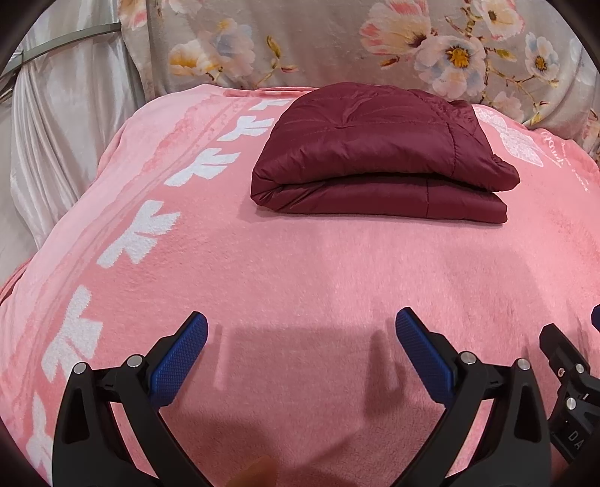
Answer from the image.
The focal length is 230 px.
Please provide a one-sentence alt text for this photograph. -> A folded maroon quilted item rests on a pink covering with white motifs, viewed from between the jaws of a black gripper.
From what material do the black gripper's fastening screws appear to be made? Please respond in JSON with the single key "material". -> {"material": "metal"}
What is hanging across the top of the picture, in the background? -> A floral-patterned curtain or fabric
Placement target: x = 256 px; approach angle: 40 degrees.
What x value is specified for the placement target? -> The specified x value for the placement target is 256 px.
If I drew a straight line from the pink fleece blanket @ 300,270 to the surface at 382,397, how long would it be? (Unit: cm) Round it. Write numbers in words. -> Ten centimetres.
